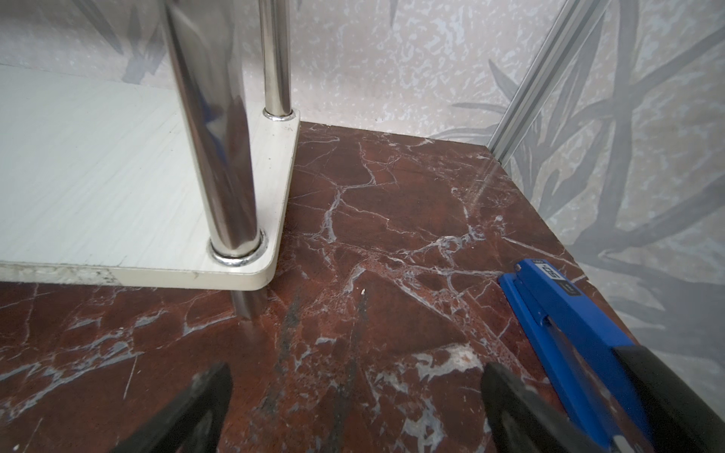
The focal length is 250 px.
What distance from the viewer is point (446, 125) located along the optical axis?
17.83 inches

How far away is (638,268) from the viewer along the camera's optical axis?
0.908 feet

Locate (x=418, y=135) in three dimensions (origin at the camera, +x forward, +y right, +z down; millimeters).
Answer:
(464, 119, -157)

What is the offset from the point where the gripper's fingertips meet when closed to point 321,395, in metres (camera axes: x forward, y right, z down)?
(0.065, -0.018, 0.047)

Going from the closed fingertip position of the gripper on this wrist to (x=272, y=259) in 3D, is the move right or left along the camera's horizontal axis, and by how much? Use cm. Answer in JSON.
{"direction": "left", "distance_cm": 4.3}

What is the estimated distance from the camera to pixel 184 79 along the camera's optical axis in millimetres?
76

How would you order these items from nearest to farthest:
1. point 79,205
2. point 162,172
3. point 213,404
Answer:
point 213,404 → point 79,205 → point 162,172

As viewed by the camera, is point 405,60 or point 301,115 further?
point 301,115

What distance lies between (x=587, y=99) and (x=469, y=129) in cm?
15.7

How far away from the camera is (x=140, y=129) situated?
0.20 m

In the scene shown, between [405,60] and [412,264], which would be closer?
[412,264]

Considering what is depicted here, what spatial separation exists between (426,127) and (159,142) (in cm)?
39.6

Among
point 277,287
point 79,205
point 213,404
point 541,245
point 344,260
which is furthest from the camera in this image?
point 541,245

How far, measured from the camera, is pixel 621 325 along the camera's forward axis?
235 mm

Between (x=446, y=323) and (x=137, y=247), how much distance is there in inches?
8.31

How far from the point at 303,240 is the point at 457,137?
369 mm

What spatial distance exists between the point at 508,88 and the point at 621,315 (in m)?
0.33

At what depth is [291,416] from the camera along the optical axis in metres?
0.15

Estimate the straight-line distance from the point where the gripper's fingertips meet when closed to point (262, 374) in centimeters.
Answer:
9.4

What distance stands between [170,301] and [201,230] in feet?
0.24

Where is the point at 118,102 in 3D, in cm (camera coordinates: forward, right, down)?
(22.1, -20.3, -10.2)

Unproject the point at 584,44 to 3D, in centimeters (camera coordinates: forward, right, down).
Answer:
(34.5, 31.3, -23.2)

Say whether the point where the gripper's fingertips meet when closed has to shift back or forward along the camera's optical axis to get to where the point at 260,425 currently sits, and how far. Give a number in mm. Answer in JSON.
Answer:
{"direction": "forward", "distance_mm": 50}

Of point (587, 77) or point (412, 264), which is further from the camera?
point (587, 77)

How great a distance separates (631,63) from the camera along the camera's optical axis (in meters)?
0.29

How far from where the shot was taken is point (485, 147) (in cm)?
44.1

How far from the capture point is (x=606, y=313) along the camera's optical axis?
24.0cm
